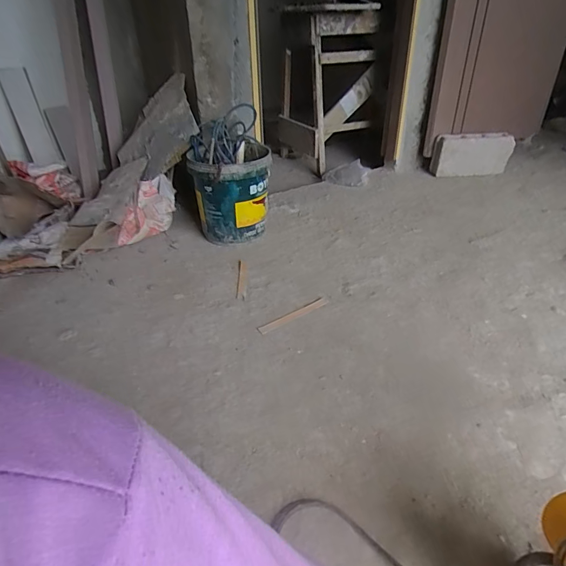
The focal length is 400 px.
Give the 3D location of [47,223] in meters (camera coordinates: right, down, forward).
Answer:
(-0.971, -0.246, 1.659)

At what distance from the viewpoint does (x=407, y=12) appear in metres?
2.193

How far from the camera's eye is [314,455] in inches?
31.57

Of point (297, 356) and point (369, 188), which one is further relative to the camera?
point (369, 188)

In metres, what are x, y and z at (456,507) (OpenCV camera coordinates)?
(0.309, 0.401, 0.717)

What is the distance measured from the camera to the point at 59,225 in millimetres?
1653

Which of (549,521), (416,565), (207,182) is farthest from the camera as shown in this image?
(207,182)

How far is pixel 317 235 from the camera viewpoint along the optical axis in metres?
1.656

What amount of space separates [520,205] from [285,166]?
143.7 cm

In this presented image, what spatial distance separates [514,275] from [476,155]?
113.2 cm

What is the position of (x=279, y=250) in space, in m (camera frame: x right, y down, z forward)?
(-0.013, -0.123, 1.544)

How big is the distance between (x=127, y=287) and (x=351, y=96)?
1.866 metres

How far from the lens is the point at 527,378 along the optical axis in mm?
960

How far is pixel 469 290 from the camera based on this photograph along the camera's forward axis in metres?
1.280

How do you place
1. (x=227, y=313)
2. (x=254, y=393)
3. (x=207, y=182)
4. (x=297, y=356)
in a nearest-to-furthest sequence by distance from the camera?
1. (x=254, y=393)
2. (x=297, y=356)
3. (x=227, y=313)
4. (x=207, y=182)

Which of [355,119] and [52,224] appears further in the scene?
[355,119]

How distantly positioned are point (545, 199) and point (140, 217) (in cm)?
194.9

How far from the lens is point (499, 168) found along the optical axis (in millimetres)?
2297

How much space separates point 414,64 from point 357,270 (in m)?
1.578

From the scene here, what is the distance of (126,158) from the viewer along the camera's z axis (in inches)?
73.23

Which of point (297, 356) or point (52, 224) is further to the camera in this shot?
point (52, 224)

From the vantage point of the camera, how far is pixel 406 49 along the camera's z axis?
88.55 inches

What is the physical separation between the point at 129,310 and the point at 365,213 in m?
1.096
